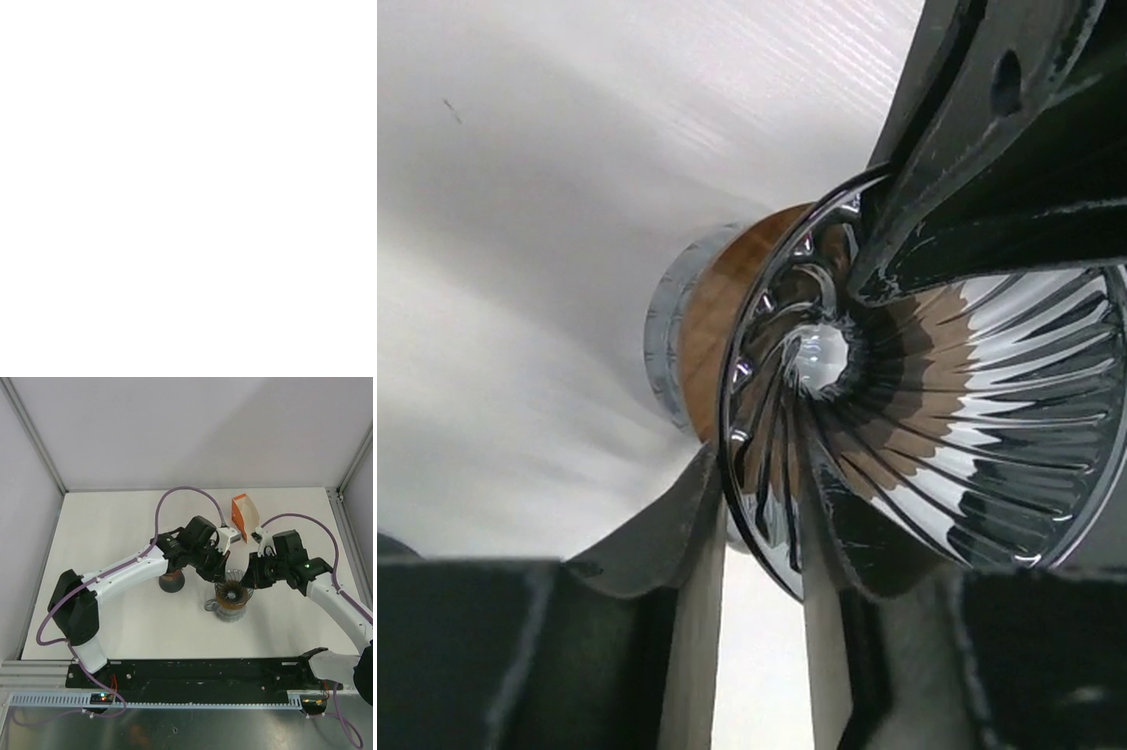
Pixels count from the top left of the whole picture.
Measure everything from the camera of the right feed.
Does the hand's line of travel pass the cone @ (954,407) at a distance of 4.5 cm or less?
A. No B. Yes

A

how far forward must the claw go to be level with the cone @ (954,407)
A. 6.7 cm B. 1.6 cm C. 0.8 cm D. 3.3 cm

D

